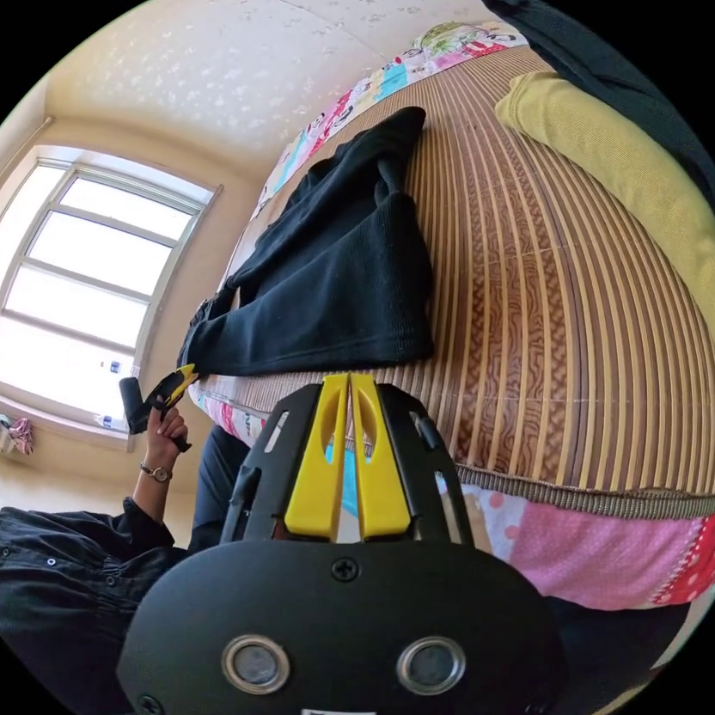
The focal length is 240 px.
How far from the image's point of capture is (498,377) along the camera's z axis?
0.136 metres

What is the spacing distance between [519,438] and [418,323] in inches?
4.10

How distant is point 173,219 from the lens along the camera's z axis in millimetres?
1422

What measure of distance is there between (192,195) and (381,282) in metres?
2.206

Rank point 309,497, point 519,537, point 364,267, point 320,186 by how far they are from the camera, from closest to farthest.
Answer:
point 309,497 → point 519,537 → point 364,267 → point 320,186

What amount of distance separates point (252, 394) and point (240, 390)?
7.3 cm

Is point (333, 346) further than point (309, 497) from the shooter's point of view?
Yes

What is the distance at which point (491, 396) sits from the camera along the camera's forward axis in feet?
0.442

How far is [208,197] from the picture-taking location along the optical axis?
4.791 feet

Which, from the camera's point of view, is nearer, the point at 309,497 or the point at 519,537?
the point at 309,497

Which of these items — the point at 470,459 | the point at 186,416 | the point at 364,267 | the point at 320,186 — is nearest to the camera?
the point at 470,459

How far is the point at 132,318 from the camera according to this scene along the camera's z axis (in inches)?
47.73

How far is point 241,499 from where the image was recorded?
5.8 cm

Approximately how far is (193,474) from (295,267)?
168.9 centimetres

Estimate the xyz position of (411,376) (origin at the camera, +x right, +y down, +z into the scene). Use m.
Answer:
(0.042, 0.015, 0.187)

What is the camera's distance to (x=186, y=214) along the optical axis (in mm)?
1490

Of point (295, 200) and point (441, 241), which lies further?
point (295, 200)

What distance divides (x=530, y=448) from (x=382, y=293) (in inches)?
5.92

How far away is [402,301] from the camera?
18.1cm

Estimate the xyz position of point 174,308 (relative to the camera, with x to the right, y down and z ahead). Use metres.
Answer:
(-1.200, -0.360, 1.300)

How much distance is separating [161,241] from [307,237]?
1819mm

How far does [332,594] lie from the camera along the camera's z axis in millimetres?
34

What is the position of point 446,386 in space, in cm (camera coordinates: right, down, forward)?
(6.3, 1.9, 16.3)
